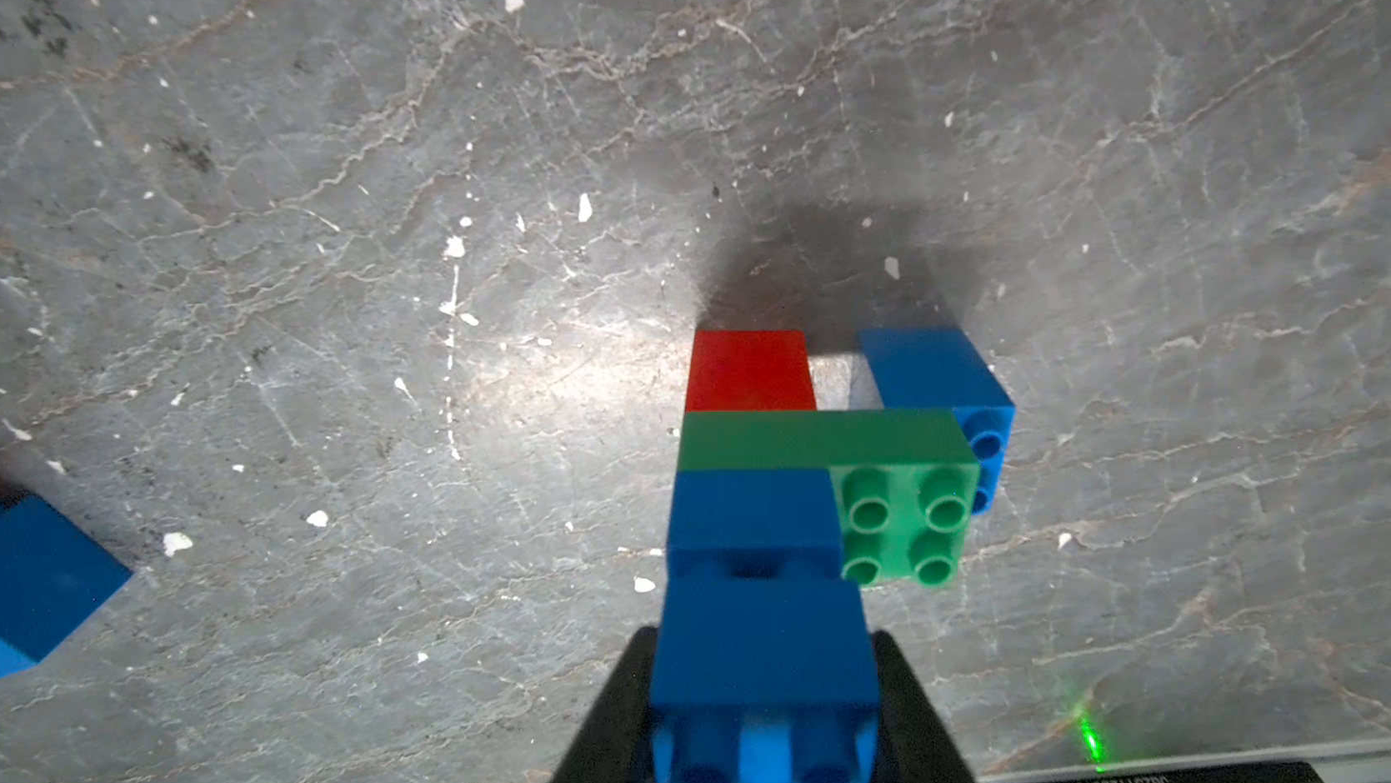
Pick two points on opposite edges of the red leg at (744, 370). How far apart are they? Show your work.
Real size ≈ 3.1 cm
Edges: (690, 371), (810, 370)
Size in pixels = √((810 - 690)² + (371 - 370)²) = 120 px
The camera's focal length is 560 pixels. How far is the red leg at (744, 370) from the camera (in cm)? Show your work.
Depth = focal length · real size / size in pixels = 560 · 3.1 / 120 = 14.5 cm
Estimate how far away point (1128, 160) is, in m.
0.148
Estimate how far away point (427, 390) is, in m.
0.171
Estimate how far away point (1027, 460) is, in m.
0.192
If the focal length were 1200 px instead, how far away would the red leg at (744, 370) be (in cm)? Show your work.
Depth = focal length · real size / size in pixels = 1200 · 3.1 / 120 = 31.0 cm
